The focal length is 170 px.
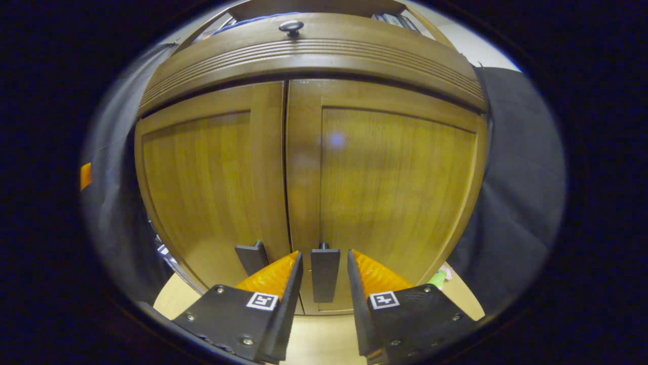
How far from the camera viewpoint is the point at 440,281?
368 mm

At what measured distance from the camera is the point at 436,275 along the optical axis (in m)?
0.398
